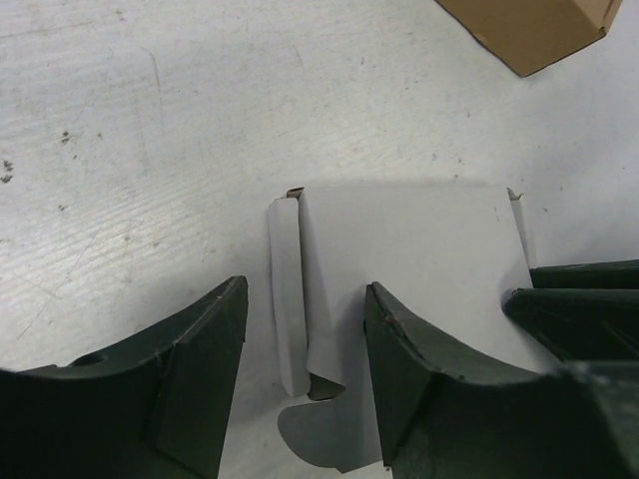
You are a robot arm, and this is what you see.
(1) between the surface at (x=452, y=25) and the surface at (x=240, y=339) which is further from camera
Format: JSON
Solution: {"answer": "surface at (x=452, y=25)"}
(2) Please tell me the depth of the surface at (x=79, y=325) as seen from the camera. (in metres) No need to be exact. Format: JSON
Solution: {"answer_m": 0.15}
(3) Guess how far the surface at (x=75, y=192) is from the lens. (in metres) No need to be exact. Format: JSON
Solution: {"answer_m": 0.15}
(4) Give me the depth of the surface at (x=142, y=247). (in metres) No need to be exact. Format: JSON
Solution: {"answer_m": 0.16}
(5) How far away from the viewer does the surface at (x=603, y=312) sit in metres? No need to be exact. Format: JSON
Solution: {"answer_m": 0.14}
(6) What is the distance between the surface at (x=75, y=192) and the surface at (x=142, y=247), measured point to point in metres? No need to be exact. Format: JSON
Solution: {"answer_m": 0.03}
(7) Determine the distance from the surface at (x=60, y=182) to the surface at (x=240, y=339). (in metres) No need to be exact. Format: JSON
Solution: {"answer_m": 0.09}
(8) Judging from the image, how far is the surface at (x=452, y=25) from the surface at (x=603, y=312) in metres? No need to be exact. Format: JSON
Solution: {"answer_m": 0.18}
